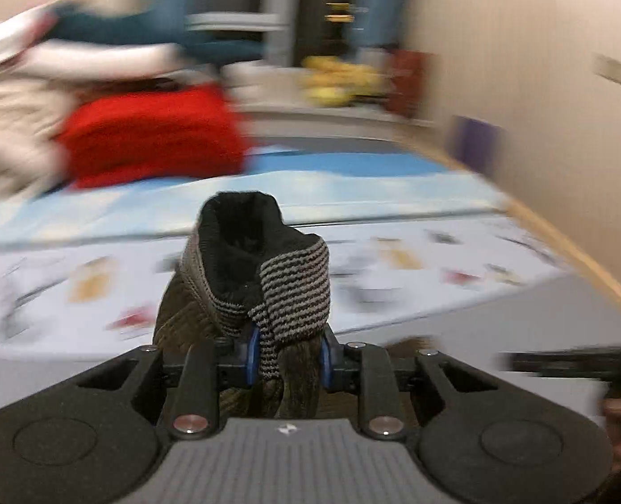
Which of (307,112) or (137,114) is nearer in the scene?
(137,114)

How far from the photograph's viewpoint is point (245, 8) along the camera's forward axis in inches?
71.28

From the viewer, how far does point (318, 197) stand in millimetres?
913

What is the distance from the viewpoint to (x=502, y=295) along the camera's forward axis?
0.62m

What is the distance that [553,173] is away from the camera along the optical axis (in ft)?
3.73

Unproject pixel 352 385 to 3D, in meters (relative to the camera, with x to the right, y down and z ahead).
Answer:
(0.014, 0.042, 0.099)

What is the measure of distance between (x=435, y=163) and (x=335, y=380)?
1434 millimetres

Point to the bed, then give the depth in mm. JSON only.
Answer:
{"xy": [477, 316], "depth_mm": 560}

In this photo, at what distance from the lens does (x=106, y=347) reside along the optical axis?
0.41m

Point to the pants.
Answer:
(254, 280)

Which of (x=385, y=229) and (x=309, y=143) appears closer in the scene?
(x=385, y=229)

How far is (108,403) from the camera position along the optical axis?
0.06 m

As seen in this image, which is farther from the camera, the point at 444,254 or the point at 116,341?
the point at 444,254

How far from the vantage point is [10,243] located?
1.808ft

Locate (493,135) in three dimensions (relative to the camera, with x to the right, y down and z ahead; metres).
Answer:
(0.905, -0.561, 1.379)

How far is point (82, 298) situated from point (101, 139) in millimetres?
501

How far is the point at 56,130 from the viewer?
717mm

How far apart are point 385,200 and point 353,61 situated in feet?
4.67

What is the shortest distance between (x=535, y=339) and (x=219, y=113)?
97.5cm
